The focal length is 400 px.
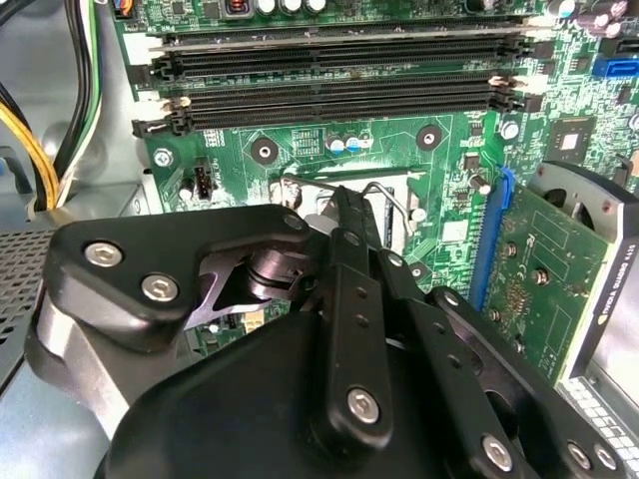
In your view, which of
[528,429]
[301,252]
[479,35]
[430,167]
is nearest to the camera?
[528,429]

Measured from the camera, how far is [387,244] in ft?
0.667

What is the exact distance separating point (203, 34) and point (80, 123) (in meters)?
0.058

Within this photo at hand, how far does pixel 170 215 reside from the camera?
3.58 inches

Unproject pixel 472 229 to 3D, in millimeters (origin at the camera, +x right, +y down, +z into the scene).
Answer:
(82, -4, 210)

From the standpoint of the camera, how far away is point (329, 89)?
0.161 m

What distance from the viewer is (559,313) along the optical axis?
0.160 meters

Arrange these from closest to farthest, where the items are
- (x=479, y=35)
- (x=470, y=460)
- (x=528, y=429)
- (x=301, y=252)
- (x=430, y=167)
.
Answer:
1. (x=470, y=460)
2. (x=528, y=429)
3. (x=301, y=252)
4. (x=479, y=35)
5. (x=430, y=167)

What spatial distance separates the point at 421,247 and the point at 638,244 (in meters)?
0.094

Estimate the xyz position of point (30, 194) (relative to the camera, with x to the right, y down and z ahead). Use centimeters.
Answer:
(-13.0, -2.0, 17.7)

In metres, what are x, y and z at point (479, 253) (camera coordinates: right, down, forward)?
(0.088, 0.009, 0.216)

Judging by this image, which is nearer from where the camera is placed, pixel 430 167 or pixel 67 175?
pixel 67 175

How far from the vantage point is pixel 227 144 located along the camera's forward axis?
17.1 centimetres

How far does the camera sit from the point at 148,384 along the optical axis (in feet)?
0.219

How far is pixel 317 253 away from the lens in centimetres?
11.6

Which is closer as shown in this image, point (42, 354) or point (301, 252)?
point (42, 354)

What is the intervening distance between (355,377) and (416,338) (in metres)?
0.027

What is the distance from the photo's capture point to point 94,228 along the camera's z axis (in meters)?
0.076

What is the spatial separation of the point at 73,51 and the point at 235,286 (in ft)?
0.401

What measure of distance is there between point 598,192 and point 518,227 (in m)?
0.044

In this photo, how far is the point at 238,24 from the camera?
14.8 centimetres
